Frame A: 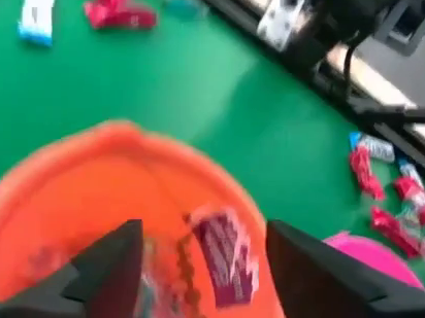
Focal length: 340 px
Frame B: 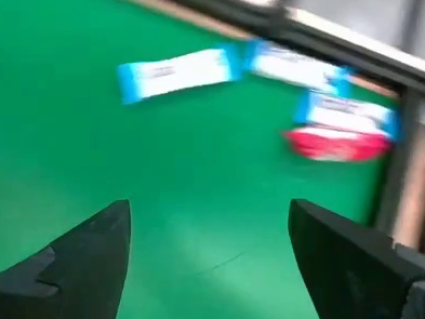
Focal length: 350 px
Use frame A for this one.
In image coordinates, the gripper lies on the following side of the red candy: left.
